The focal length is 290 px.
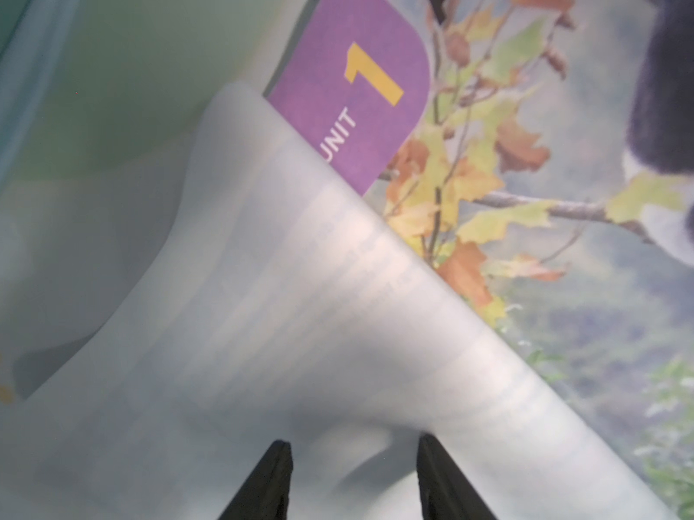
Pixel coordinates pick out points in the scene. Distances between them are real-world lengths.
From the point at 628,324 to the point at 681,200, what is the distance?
0.028 m

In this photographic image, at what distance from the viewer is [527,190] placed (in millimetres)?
67

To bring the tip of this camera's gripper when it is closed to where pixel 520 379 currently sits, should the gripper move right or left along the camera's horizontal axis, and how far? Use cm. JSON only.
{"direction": "right", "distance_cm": 4.3}

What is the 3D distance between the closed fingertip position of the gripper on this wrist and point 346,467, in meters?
0.012

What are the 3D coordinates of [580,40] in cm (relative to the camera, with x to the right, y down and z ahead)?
(5.1, -4.5, 6.2)

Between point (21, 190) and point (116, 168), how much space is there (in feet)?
0.110

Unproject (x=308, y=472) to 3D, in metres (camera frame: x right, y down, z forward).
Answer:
(-0.013, 0.067, 0.097)

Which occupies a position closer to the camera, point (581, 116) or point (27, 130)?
point (581, 116)

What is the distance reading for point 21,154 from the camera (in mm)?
94

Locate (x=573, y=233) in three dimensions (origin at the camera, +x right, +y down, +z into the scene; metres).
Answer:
(0.054, -0.006, 0.067)

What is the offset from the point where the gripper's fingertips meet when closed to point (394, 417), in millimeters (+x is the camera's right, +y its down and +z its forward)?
(10, -8, -8)

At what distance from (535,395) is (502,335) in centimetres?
1.8

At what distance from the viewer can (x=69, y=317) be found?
103 millimetres

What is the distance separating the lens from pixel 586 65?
6.3 cm

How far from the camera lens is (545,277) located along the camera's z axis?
0.069m

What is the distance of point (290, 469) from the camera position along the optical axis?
3.59 inches

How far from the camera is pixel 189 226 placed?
0.091 m

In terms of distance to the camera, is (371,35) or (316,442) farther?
(316,442)

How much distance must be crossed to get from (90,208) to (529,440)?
145mm

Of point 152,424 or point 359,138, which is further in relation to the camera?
point 152,424

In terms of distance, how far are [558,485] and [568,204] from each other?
0.075 m

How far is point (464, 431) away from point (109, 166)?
128mm

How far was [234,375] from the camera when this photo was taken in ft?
0.315

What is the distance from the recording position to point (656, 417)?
73 millimetres
